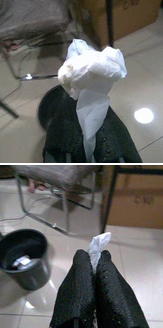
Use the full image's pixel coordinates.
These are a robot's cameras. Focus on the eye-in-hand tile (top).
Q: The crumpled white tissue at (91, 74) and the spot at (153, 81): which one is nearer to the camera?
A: crumpled white tissue at (91, 74)
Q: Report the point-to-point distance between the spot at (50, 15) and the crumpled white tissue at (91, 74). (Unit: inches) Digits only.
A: 29.4
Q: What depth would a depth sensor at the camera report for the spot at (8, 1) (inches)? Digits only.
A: 35.1
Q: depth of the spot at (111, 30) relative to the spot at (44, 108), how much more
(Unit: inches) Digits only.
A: 6.6
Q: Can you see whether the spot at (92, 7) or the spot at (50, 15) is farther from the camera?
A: spot at (92, 7)
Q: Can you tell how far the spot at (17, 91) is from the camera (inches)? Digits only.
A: 39.2
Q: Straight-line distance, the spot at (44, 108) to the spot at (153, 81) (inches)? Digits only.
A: 24.2
